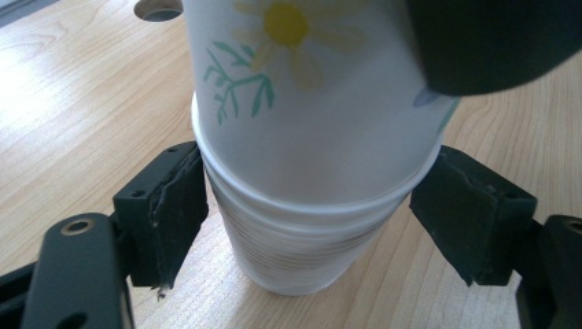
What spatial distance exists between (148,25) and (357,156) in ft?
0.98

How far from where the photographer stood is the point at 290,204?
71 mm

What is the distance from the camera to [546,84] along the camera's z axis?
273mm

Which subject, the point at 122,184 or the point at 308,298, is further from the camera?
the point at 122,184

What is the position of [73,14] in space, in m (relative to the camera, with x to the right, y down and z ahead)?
(-0.209, -0.145, 0.284)

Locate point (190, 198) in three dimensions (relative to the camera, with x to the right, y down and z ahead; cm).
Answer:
(-3.0, 1.0, 8.9)

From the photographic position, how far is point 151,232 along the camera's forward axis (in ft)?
0.24

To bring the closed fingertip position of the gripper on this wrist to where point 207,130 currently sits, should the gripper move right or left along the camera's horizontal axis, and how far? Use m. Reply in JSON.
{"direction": "left", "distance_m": 0.029}

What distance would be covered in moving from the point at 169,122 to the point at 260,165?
18.0cm

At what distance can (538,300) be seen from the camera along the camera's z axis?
0.06 metres

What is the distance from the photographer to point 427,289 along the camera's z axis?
0.17 metres

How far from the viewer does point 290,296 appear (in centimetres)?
15.9

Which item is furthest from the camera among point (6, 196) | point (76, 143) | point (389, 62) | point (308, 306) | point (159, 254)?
point (76, 143)

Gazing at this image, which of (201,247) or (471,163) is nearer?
(471,163)

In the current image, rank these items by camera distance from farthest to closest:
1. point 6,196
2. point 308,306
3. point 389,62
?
1. point 6,196
2. point 308,306
3. point 389,62

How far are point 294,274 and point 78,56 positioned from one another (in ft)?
0.88

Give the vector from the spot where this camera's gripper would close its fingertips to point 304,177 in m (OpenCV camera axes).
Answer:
(-0.007, 0.001, -0.048)

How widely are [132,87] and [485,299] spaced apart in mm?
283

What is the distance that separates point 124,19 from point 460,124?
0.32 m

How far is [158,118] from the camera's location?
0.22 m

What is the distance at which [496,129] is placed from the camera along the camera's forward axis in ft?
0.78

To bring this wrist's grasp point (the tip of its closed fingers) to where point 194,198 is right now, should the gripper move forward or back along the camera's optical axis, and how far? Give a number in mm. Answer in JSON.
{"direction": "back", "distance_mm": 20}

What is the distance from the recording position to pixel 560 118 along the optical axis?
250mm

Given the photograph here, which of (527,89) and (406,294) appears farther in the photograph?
(527,89)

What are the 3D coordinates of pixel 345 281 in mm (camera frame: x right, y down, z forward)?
(30, 66, 167)

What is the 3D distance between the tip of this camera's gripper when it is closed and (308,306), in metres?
0.09

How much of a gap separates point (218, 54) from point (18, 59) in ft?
0.98
